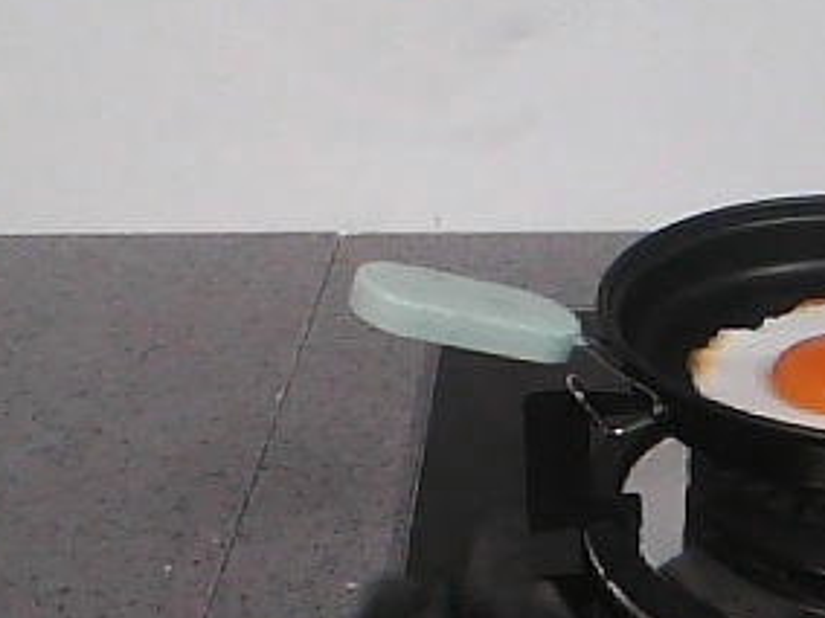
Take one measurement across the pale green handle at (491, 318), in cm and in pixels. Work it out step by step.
Actual span ≈ 6.4 cm
Opposite edges: (351, 289), (579, 337)
Span in the image = √((579 − 351)² + (337 − 289)²) = 233 px
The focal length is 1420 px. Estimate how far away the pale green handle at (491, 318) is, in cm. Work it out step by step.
Depth = focal length × actual span ÷ span in the image = 1420 × 6.4 ÷ 233 = 39.0 cm
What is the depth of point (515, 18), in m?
0.673
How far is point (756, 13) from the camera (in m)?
0.666
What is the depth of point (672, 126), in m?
0.696
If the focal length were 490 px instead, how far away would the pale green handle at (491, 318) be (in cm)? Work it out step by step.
Depth = focal length × actual span ÷ span in the image = 490 × 6.4 ÷ 233 = 13.5 cm
